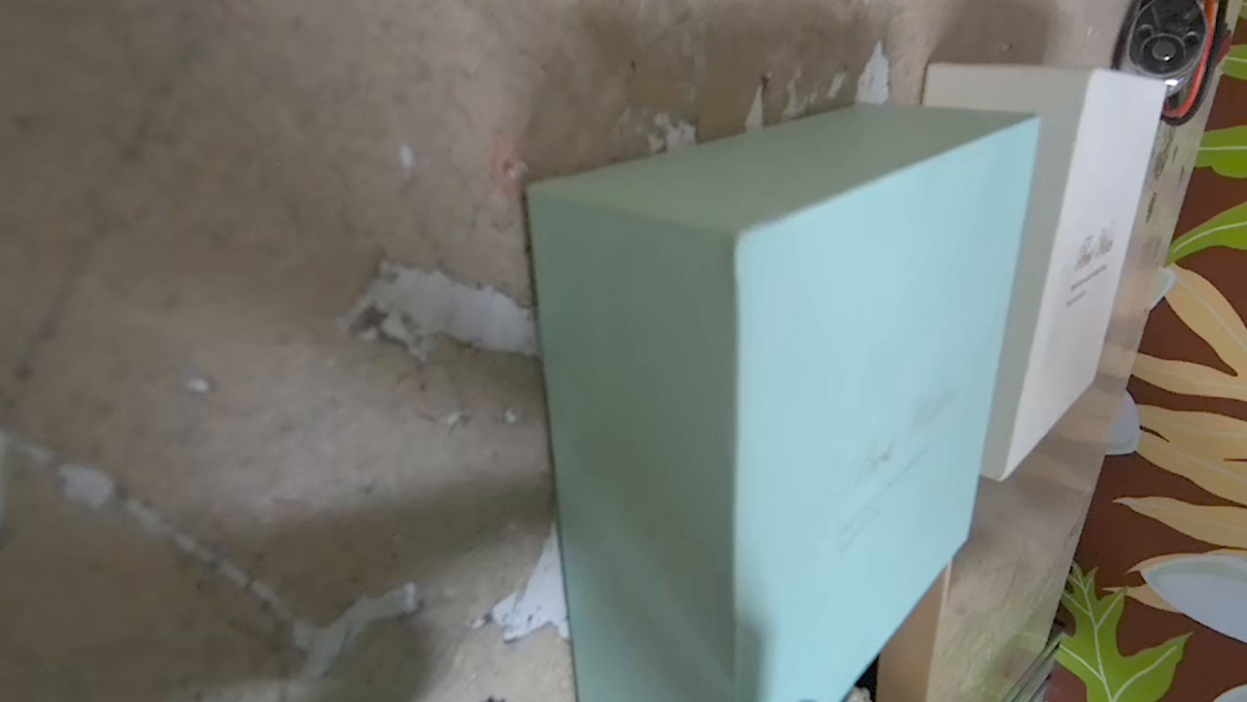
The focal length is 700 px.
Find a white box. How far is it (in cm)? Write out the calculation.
Pixel: (1096, 109)
Endpoints: (1024, 457), (1045, 68)
Apparent size = √((1045 - 1024)² + (457 - 68)²) = 390 px
True size ≈ 8.9 cm
Distance = focal length · true size / apparent size = 700 · 8.9 / 390 = 16.0 cm
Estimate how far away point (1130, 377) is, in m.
0.63
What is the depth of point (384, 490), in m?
0.09
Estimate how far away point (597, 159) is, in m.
0.10
